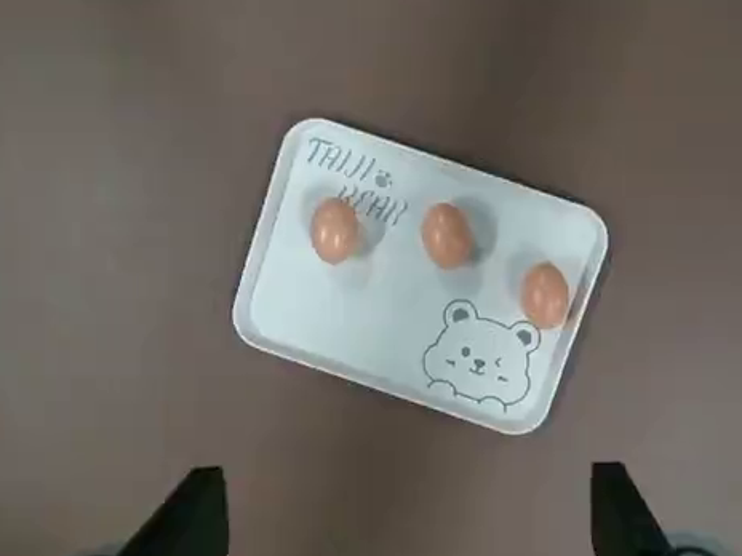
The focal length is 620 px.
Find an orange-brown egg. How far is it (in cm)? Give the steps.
Pixel: (335, 222)
Opposite edges: (335, 198), (335, 262)
Apparent span = 262 - 198 = 64 px
Physical span ≈ 5.7 cm
Depth = focal length * physical span / apparent span = 620 * 5.7 / 64 = 55.2 cm
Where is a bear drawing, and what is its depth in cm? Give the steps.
Pixel: (480, 355)
Opposite edges: (437, 340), (527, 369)
Apparent span = sqrt((527 - 437)^2 + (369 - 340)^2) = 95 px
Physical span ≈ 8.8 cm
Depth = focal length * physical span / apparent span = 620 * 8.8 / 95 = 57.4 cm
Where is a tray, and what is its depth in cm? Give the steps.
Pixel: (376, 320)
Opposite edges: (258, 222), (576, 330)
Apparent span = sqrt((576 - 258)^2 + (330 - 222)^2) = 336 px
Physical span ≈ 31.3 cm
Depth = focal length * physical span / apparent span = 620 * 31.3 / 336 = 57.8 cm
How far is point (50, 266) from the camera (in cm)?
59.5
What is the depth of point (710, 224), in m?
0.562
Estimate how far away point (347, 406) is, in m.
0.590
